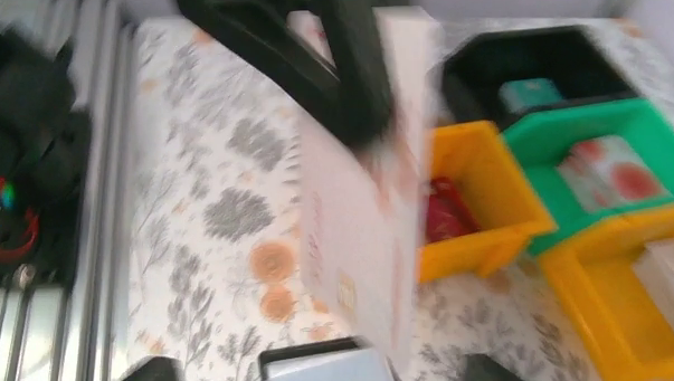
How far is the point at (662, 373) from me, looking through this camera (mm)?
352 mm from the camera.

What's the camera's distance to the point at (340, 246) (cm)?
About 13.1 cm.

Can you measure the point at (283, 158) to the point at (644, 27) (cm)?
Roughly 59.9 cm.

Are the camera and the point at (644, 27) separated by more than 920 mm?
No.

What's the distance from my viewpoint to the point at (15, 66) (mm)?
Looks like 315 mm.

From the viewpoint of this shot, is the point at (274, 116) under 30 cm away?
No.

